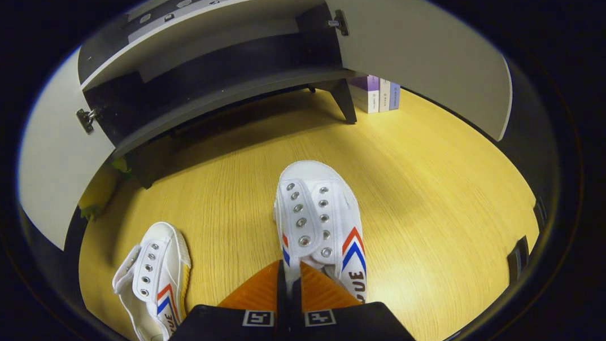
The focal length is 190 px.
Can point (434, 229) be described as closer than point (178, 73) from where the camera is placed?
Yes

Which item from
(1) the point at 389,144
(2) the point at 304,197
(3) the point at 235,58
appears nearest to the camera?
(2) the point at 304,197

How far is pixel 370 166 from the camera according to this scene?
25.3 centimetres

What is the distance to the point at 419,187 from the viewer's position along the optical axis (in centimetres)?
21.3

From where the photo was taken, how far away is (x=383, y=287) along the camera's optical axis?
0.133 meters

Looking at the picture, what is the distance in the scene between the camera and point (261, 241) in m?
0.193

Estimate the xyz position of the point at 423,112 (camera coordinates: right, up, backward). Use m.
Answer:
(0.306, 0.170, -0.356)

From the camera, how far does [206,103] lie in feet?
0.716

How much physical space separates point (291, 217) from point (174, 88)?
54.1 cm

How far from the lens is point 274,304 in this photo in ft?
0.241

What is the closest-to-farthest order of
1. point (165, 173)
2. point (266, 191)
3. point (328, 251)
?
1. point (328, 251)
2. point (266, 191)
3. point (165, 173)

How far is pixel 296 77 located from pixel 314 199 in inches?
7.89

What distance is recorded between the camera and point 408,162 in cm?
24.7

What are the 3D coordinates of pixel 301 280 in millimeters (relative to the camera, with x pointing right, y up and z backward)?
(1, -83, -100)

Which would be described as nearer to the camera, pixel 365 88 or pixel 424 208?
pixel 424 208

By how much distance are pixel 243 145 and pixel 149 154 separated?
38.4 centimetres

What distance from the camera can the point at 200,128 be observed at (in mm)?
456

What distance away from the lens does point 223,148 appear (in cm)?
34.5

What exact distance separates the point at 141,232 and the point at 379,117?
54.5 cm

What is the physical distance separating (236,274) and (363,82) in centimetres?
43.4

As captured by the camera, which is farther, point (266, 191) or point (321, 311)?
point (266, 191)

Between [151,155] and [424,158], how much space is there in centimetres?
69.7

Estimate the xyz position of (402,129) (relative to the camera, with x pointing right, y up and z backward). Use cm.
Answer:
(19.8, 9.4, -31.0)
